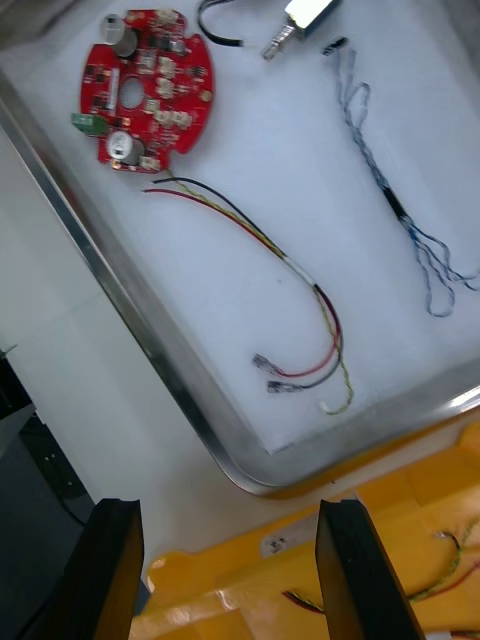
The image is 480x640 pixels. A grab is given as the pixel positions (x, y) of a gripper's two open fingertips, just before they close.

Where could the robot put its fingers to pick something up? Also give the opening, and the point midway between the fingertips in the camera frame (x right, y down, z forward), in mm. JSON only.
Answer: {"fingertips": [[94, 37], [235, 48]], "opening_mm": 87, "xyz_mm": [-41, -165, 232]}

